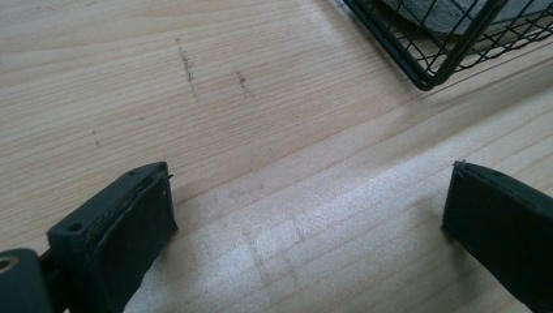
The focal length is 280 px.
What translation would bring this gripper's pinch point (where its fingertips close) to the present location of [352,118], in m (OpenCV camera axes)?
(0.022, -0.024, 0.004)

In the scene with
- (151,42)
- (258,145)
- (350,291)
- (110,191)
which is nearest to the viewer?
(110,191)

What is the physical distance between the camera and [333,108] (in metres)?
0.120

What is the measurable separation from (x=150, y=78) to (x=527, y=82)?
0.168 metres

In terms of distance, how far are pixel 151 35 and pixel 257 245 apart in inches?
4.57

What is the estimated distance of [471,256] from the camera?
0.302ft

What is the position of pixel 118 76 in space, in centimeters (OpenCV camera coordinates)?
(-7.3, -3.7, 13.0)

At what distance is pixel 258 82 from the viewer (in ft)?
0.416

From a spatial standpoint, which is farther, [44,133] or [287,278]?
[44,133]

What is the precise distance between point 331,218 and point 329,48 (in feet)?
0.270

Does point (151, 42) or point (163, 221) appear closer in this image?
point (163, 221)

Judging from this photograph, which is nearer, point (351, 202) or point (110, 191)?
point (110, 191)

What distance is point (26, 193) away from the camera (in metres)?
0.104

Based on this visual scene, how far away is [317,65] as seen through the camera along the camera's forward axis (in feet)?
0.429

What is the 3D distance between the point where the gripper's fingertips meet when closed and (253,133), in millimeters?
25

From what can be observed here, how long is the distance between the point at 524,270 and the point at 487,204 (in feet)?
0.054

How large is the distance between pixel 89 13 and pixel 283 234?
0.154 meters

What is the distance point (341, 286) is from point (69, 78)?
0.474 feet

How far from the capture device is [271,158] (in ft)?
0.361

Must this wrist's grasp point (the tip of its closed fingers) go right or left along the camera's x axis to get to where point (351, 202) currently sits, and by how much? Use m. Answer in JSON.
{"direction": "right", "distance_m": 0.017}

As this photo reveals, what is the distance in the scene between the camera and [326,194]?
103mm

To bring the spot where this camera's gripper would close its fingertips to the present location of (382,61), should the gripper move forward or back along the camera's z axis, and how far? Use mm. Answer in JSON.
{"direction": "forward", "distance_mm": 18}

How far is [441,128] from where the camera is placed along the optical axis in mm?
115

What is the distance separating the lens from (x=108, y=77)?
0.129m

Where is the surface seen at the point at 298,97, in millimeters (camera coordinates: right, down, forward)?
(9, -26, 123)

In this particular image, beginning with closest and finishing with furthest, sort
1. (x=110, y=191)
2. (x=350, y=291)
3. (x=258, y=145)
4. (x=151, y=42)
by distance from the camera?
(x=110, y=191) < (x=350, y=291) < (x=258, y=145) < (x=151, y=42)

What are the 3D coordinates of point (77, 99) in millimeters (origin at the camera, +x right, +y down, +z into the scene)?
(-88, -25, 124)
